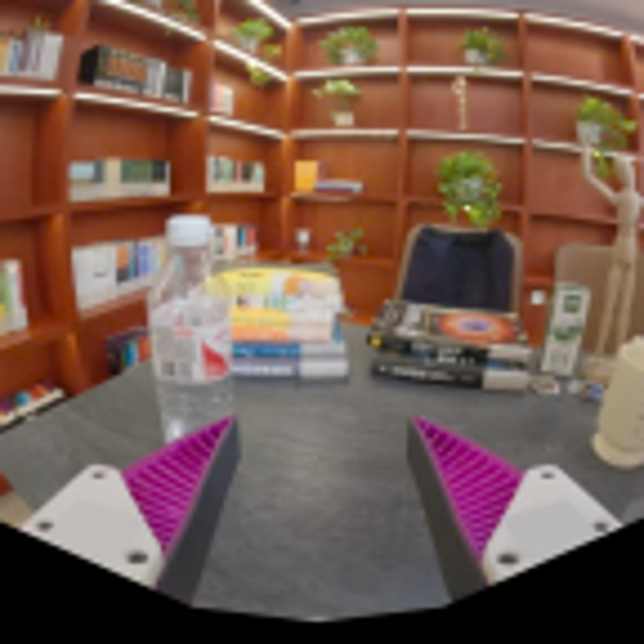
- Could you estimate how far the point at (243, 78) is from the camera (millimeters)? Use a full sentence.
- The point at (243, 78) appears at a camera distance of 2223 millimetres.
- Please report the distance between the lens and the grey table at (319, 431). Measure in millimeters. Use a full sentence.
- In camera coordinates, the grey table at (319, 431) has a depth of 403 millimetres.
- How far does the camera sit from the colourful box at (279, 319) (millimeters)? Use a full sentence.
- In this image, the depth of the colourful box at (279, 319) is roughly 546 millimetres.
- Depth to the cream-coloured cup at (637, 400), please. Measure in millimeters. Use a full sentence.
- Relative to the camera, the cream-coloured cup at (637, 400) sits at a depth of 273 millimetres.
